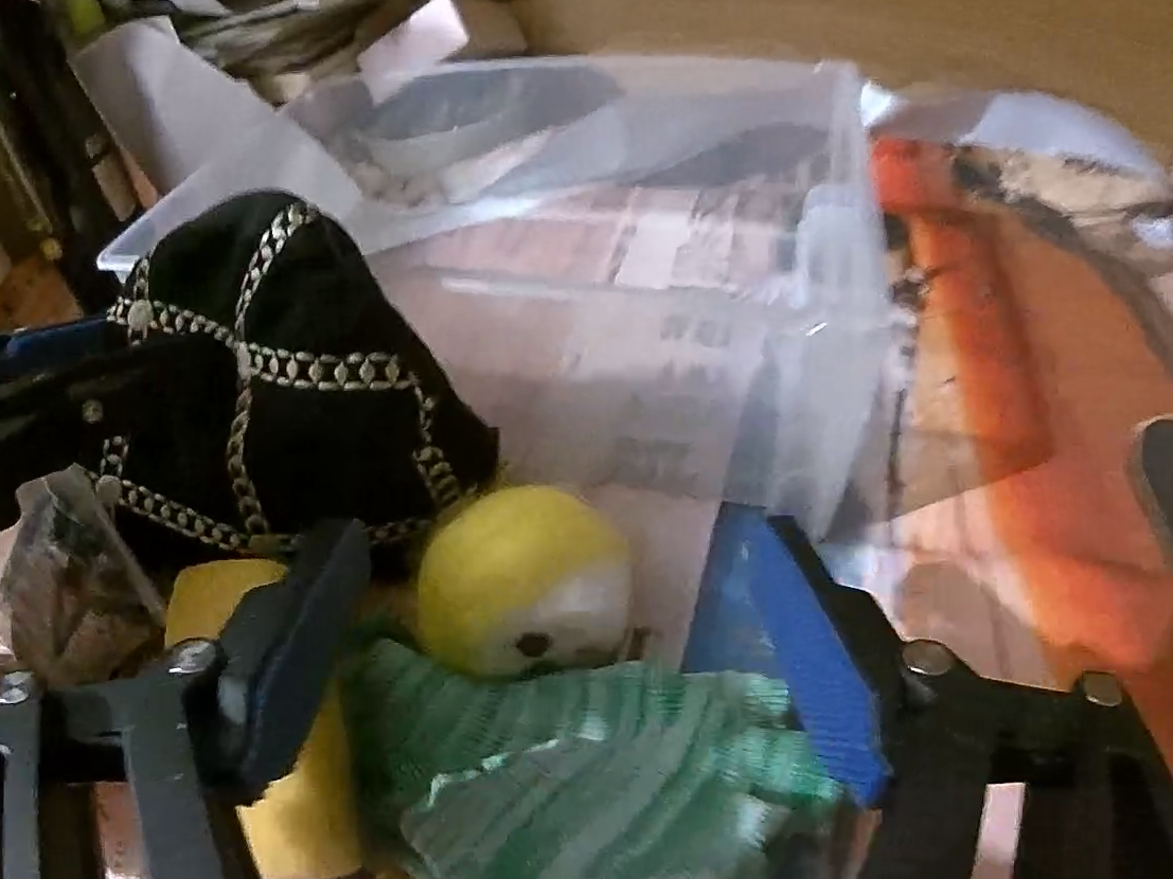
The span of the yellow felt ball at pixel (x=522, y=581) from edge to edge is 4.6 centimetres.
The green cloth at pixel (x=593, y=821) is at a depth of 8.7 centimetres.
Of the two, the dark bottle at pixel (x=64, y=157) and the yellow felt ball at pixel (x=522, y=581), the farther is the dark bottle.
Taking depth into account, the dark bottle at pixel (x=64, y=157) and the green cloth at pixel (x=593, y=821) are 40.6 centimetres apart.
